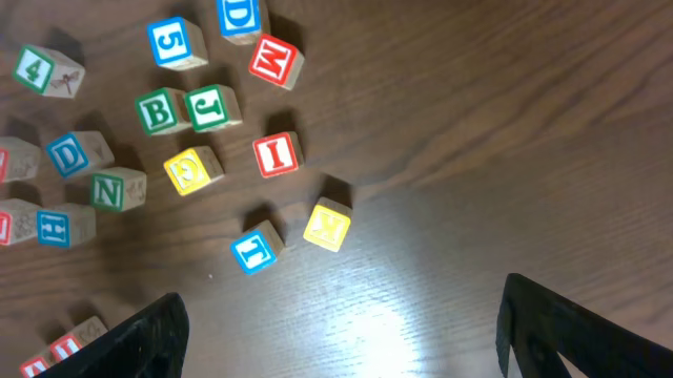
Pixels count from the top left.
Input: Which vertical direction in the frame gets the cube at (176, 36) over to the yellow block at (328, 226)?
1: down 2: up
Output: 1
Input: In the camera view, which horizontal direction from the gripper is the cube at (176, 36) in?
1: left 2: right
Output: 1
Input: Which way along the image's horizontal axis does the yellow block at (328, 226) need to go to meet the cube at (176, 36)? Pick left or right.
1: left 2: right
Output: 1
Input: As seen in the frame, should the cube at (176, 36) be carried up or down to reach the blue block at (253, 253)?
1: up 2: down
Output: 2
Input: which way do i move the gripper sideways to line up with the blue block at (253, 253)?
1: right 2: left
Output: 2
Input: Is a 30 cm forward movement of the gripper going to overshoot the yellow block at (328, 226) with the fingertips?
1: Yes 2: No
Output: 1
